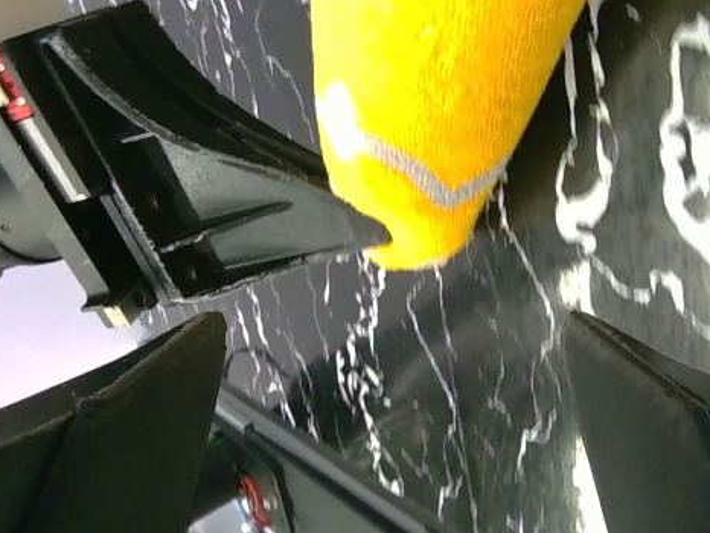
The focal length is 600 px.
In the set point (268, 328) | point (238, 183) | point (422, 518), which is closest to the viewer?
point (238, 183)

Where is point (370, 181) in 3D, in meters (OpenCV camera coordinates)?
(0.005, -0.025, 0.176)

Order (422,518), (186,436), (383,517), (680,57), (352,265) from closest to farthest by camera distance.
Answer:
(186,436), (680,57), (352,265), (422,518), (383,517)

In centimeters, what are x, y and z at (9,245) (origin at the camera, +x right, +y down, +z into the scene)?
(-12.2, -0.7, 21.9)

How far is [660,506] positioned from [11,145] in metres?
0.190

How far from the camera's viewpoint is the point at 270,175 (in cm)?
19.5

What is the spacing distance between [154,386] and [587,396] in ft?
0.291

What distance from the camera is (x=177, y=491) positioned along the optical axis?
0.121 metres

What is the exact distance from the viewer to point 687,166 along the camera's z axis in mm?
158

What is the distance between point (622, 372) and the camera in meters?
0.107

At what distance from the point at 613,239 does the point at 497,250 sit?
0.051 metres

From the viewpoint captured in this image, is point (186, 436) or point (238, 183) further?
point (238, 183)

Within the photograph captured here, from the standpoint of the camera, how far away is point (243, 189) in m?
0.198

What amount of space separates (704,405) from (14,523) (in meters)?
0.091

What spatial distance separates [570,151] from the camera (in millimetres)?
188

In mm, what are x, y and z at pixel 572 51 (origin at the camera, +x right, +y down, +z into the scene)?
(67, -66, 176)

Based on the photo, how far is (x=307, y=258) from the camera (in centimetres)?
21.2

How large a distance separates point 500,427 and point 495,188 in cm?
11.0

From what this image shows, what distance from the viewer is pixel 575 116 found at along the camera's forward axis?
18.3cm

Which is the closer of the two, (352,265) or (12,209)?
(12,209)

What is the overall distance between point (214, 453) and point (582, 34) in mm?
498

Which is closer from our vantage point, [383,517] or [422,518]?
[422,518]

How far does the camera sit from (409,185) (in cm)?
17.3
